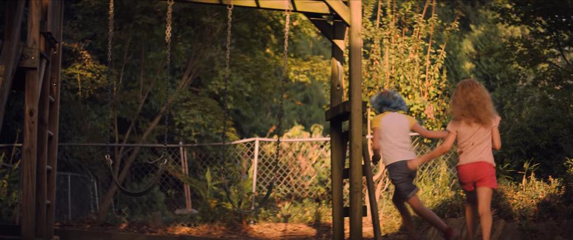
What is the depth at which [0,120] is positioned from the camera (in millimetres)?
7973

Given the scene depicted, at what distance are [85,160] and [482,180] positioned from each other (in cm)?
998

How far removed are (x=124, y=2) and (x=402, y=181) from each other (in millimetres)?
8251

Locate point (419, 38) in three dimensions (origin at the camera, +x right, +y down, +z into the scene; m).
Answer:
(2.03, -1.24, 12.28)

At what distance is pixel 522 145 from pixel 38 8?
20.2 ft

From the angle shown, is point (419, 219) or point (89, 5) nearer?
point (419, 219)

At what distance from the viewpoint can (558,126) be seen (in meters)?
10.1

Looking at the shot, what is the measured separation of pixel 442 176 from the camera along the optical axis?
1169cm

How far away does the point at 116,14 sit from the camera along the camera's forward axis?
14.1 m

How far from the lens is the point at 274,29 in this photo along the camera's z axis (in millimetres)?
14375

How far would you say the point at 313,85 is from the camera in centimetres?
2559

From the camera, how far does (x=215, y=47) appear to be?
48.6 ft

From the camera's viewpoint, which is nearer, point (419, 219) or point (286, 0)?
point (286, 0)

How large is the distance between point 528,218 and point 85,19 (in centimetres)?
928

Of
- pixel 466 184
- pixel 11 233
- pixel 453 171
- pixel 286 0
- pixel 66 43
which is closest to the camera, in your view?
pixel 466 184

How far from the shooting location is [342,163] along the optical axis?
27.1 feet

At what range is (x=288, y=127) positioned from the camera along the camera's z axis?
24.4 metres

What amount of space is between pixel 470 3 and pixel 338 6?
11.4m

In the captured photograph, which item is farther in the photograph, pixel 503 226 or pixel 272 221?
pixel 272 221

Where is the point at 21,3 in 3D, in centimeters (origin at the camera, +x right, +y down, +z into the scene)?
(-293, -128, 889)

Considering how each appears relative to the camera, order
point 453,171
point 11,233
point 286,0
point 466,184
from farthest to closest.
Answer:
point 453,171, point 11,233, point 286,0, point 466,184

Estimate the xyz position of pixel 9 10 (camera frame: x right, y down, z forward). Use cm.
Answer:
(-316, -124, 918)

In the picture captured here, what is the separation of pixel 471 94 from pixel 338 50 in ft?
7.00
